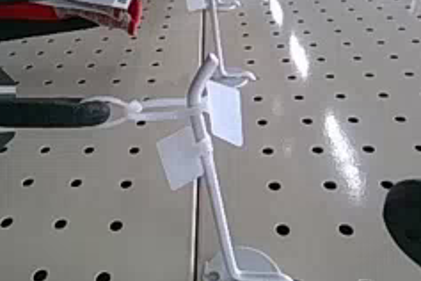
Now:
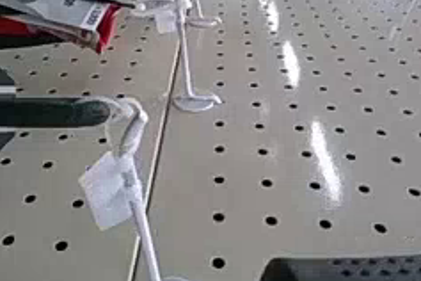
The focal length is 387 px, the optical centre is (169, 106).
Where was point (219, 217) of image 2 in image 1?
[275, 186]
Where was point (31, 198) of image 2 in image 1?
[76, 183]
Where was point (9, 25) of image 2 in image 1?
[37, 11]
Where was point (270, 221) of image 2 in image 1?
[329, 186]
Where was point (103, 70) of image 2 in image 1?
[129, 58]
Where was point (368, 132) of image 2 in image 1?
[412, 94]
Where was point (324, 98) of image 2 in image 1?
[360, 67]
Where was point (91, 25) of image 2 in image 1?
[123, 4]
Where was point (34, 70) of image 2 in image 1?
[60, 63]
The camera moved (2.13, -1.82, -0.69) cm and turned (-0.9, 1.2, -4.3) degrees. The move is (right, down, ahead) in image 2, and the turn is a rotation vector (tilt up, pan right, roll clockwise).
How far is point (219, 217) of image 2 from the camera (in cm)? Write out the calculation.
In image 1: (275, 186)
Lens distortion: small
Corrected for the turn = (275, 186) rotated by (0.9, -1.2, 4.3) degrees = (260, 187)
Parallax in x = 260 - 219 = 41 px
Pixels from centre = 260 - 169 = 91 px
Depth = (focal length · move right - pixels from centre · move ahead) / parallax = (387 · 2.13 - 91 · (-0.69)) / 41 = (824.31 - (-62.79)) / 41 = 887.1 / 41 = 21.6 cm
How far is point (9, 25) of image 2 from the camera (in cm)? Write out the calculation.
In image 1: (37, 11)
Lens distortion: small
Corrected for the turn = (37, 11) rotated by (0.9, -1.2, 4.3) degrees = (35, -6)
Parallax in y = -6 - 25 = -31 px
Pixels from centre = -6 - 106 = -112 px
Depth = (focal length · move down - pixels from centre · move ahead) / parallax = (387 · (-1.82) - (-112) · (-0.69)) / (-31) = (-704.34 - 77.28) / (-31) = -781.62 / (-31) = 25.2 cm
